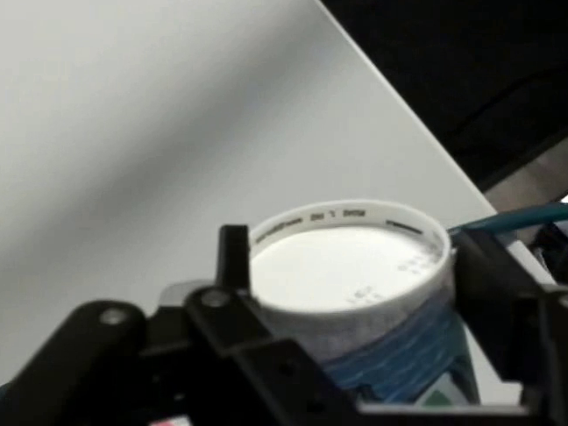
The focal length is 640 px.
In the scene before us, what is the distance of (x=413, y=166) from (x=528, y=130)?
94.8cm

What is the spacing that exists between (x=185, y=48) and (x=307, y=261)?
0.648 feet

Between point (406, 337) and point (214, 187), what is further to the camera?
point (214, 187)

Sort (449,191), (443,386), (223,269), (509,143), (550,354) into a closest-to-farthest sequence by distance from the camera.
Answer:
(550,354)
(223,269)
(443,386)
(449,191)
(509,143)

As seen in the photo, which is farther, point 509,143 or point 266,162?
point 509,143

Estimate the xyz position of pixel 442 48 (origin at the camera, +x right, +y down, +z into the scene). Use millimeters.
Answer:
(293, -308, 1221)

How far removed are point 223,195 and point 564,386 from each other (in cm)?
22.5

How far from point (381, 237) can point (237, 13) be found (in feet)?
0.645

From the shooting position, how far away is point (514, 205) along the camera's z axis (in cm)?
114.7

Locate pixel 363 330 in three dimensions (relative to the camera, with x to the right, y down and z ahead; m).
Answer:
(0.018, 0.027, 0.149)

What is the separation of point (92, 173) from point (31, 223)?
0.040 metres

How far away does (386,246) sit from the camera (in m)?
0.172

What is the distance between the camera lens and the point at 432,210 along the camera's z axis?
289 millimetres

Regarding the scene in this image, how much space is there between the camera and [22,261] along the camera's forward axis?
0.316 metres

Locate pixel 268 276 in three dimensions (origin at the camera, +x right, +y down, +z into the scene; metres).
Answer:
(-0.004, 0.016, 0.165)

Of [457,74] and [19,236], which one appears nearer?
[19,236]

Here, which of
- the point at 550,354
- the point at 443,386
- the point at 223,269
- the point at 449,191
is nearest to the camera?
the point at 550,354

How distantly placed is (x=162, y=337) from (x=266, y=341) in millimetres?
25

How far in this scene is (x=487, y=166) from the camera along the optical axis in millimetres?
1154

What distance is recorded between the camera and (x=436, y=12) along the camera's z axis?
1242 millimetres

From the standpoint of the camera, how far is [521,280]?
0.453 ft

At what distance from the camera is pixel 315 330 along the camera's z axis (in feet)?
0.487

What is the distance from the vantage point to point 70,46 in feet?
1.126
